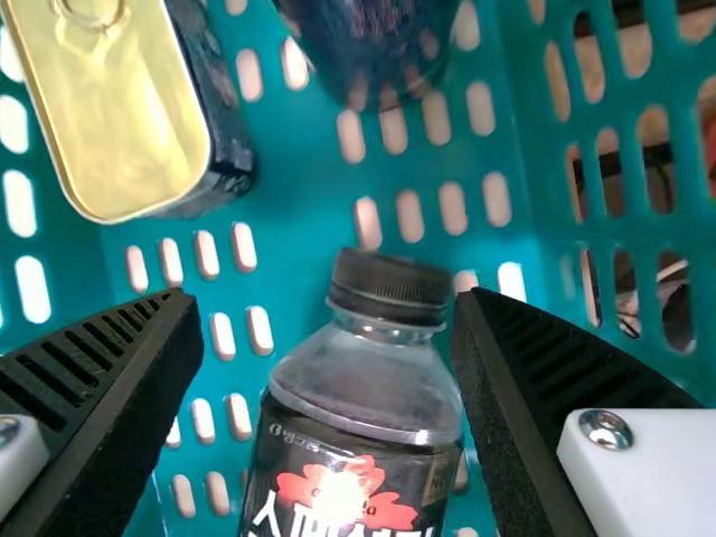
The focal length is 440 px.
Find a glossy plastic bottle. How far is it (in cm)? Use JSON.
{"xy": [356, 452], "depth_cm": 12.1}
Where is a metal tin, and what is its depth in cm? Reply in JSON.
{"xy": [132, 92], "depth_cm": 14.0}
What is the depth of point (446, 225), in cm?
18.1
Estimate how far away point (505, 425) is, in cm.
7.6
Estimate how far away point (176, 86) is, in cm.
13.9
